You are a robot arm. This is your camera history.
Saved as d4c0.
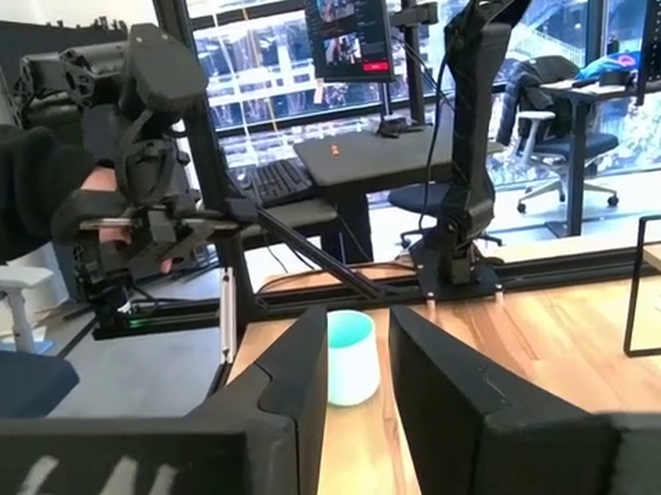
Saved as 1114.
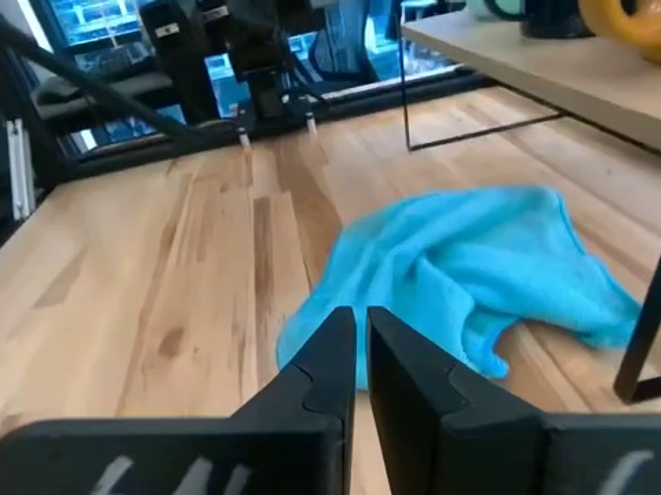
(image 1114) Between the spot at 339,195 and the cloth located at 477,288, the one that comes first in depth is the cloth located at 477,288.
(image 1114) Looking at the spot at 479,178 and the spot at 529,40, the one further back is the spot at 479,178.
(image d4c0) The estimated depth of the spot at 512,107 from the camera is three hundred thirty-six centimetres.
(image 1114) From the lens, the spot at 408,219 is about thirty-six centimetres away.
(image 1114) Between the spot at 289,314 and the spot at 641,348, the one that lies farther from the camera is the spot at 289,314.
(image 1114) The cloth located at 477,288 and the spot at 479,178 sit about twenty-one centimetres from each other.
